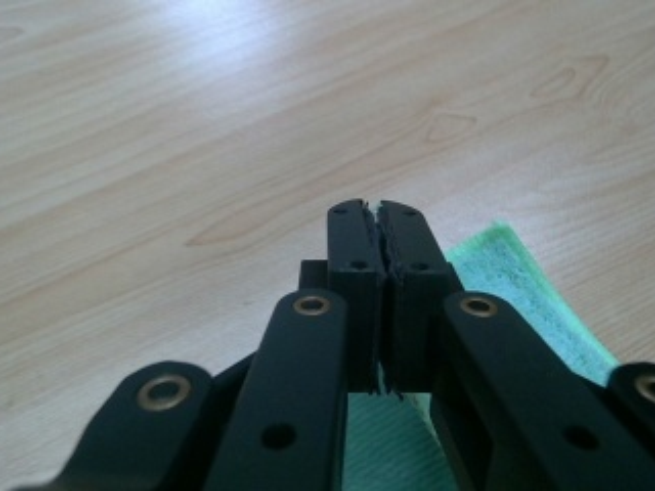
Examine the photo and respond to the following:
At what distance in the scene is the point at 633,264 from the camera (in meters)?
0.194

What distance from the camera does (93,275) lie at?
0.189 metres

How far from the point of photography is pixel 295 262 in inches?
7.56

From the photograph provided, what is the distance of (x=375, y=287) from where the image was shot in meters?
0.088

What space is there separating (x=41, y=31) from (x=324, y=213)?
197 millimetres

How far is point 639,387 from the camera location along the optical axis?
0.197 ft

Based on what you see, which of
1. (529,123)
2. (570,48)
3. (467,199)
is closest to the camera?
(467,199)

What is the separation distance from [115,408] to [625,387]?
69mm

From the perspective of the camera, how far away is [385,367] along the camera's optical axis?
92 millimetres

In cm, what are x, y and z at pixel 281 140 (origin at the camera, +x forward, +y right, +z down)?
(22.1, -2.3, -5.2)

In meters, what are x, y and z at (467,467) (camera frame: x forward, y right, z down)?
(0.069, 0.022, 0.035)

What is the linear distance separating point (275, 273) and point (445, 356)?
117 mm

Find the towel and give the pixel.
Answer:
(522, 297)

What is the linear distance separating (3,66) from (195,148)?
0.121 m

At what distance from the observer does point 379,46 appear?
252mm

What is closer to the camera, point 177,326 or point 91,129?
point 177,326

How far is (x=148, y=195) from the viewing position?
0.206m

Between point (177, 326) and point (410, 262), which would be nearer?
point (410, 262)
